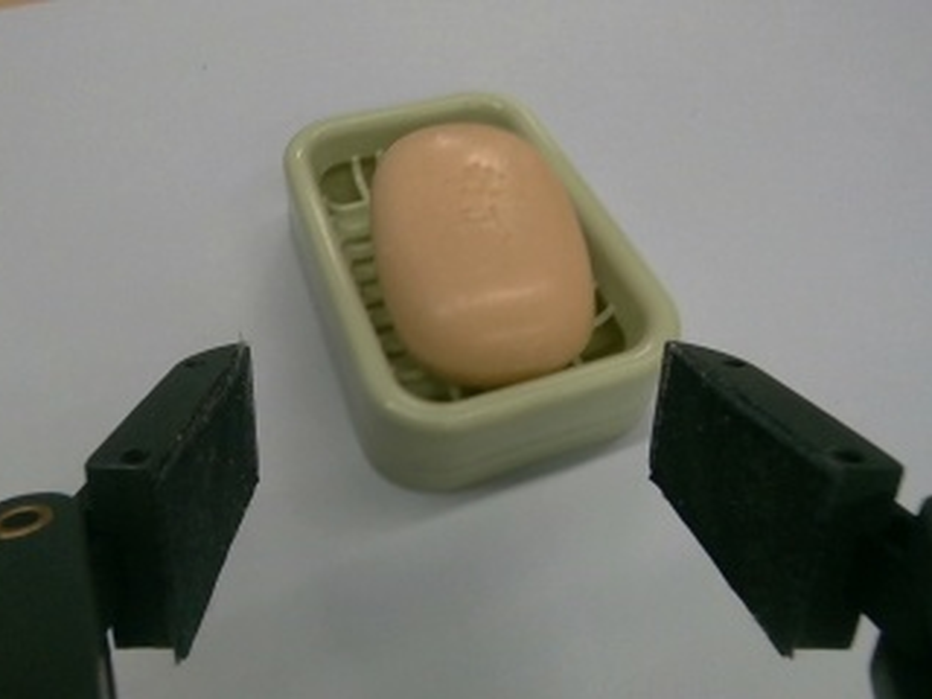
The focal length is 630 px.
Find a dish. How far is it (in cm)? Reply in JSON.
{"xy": [470, 429], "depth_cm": 14.7}
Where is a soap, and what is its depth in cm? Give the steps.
Pixel: (479, 251)
Edge pixels: (380, 270), (584, 236)
Size in the image = sqrt((584 - 380)^2 + (270 - 236)^2) = 207 px
Actual size: about 5.4 cm
Distance from the camera = focal length * actual size / size in the image = 630 * 5.4 / 207 = 16.4 cm
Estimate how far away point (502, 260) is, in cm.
15.6
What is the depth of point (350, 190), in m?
0.216
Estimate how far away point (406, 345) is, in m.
0.159
